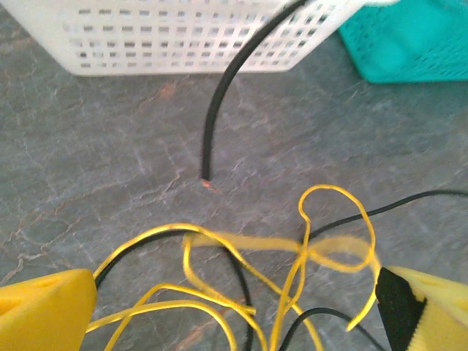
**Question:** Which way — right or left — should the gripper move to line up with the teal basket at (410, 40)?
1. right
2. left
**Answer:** 1

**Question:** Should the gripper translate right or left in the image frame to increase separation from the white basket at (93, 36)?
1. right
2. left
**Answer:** 1

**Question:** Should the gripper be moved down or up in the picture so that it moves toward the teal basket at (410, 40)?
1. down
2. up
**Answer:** 2

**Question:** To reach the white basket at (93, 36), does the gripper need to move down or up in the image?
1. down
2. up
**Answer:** 2

